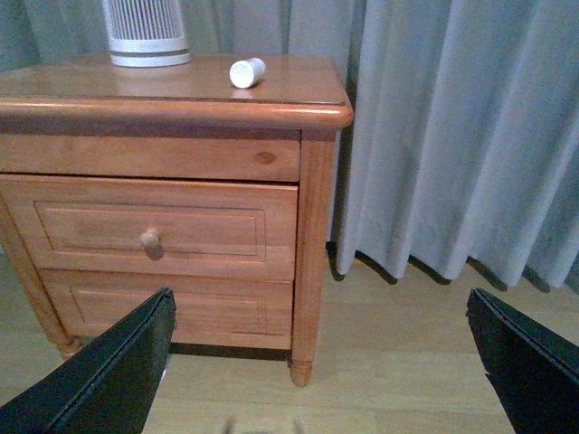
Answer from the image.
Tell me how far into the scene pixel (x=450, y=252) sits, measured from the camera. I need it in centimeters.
The camera is 84.8 cm from pixel (x=450, y=252).

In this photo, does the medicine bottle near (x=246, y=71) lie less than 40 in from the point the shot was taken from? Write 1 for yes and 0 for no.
1

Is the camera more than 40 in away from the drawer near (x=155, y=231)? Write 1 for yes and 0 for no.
0

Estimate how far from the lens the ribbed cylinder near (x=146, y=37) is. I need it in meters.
Around 0.553 m.

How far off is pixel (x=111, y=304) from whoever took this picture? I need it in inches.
Maybe 22.1 in.

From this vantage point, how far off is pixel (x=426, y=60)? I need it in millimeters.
Approximately 674 mm.

